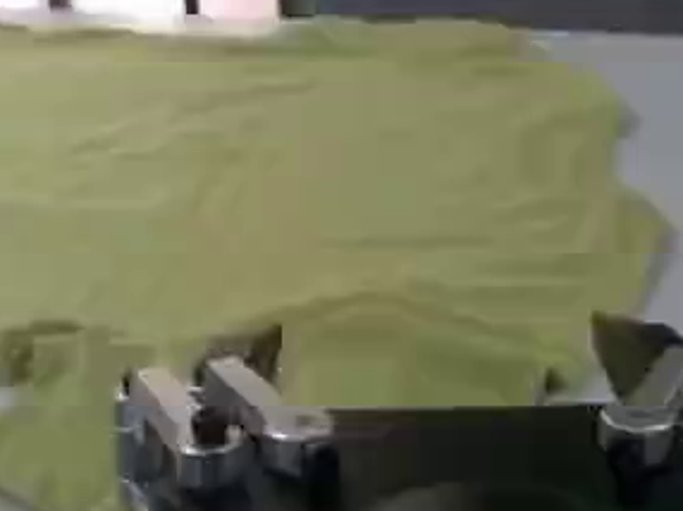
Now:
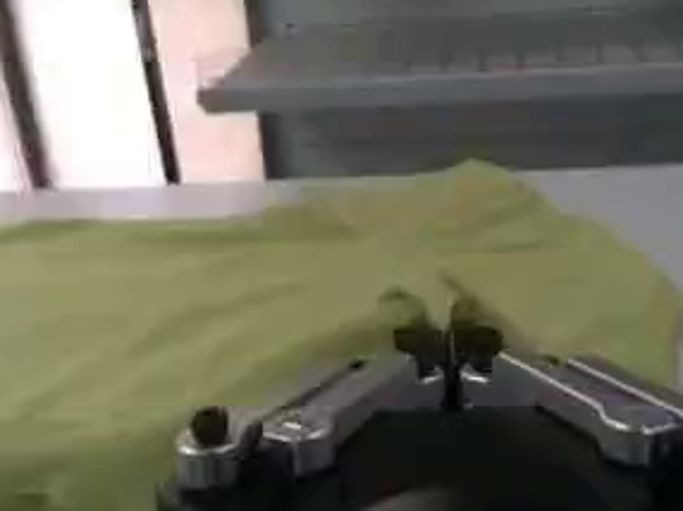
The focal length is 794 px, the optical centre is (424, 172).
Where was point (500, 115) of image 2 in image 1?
[510, 13]
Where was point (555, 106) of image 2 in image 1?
[564, 8]
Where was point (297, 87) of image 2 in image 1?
out of view
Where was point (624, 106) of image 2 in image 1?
[630, 14]
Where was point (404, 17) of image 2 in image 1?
out of view
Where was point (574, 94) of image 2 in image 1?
out of view
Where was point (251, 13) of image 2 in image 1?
out of view
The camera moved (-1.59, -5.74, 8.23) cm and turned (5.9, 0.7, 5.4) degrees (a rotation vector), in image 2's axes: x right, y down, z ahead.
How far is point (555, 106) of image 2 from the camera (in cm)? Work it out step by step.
Same point in image 1: (564, 8)
Lens distortion: small
Without the rotation = (564, 8) rotated by (-5.9, -0.7, -5.4) degrees = (540, 80)
Shift in y = 80 − 106 = -26 px
Pixels from centre = 80 − 172 = -92 px
Depth = (focal length × move down − pixels from centre × move ahead) / shift = (794 × (-5.74) − (-92) × 8.23) / (-26) = (-4557.56 − (-757.16)) / (-26) = -3800.4 / (-26) = 146.2 cm
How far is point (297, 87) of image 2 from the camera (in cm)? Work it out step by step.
Same point in image 1: out of view, so can't triangulate
Depth ≈ 114.7 cm
